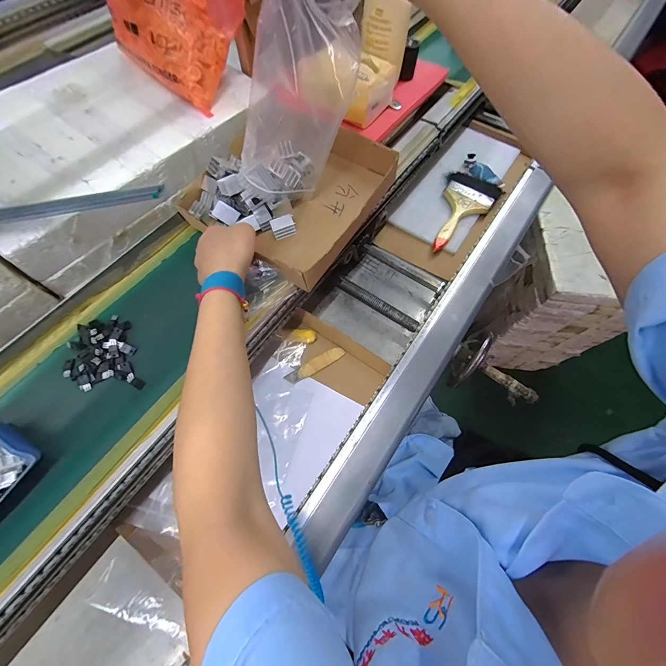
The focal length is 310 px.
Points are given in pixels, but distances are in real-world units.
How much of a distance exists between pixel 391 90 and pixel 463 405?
1088 millimetres

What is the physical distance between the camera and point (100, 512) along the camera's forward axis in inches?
12.62

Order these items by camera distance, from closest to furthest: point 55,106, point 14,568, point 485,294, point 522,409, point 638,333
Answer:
point 638,333
point 14,568
point 485,294
point 55,106
point 522,409

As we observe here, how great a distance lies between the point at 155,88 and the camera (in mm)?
510

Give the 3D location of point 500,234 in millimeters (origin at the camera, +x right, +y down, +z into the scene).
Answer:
(245, -144, 457)

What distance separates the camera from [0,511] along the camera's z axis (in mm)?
318

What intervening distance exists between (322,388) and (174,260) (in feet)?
0.931

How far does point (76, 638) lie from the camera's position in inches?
13.88

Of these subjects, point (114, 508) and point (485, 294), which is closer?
point (114, 508)

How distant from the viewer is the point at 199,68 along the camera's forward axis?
460 mm

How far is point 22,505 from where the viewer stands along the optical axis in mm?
339

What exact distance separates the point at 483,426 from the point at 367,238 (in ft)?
3.275

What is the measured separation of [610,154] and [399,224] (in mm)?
405

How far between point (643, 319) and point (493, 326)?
2.888 feet

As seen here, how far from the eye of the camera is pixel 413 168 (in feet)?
1.795

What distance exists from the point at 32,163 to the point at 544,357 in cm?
135.7

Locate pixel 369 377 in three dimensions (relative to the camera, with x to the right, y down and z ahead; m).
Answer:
(0.057, 0.069, 0.489)

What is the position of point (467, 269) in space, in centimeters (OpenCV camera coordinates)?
(18.4, -8.8, 42.9)

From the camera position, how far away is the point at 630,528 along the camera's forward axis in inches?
5.56

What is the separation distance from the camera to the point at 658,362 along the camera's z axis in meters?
0.207

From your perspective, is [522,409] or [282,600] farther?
[522,409]

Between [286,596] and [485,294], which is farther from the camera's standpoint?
[485,294]

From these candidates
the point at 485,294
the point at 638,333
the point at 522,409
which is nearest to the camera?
the point at 638,333
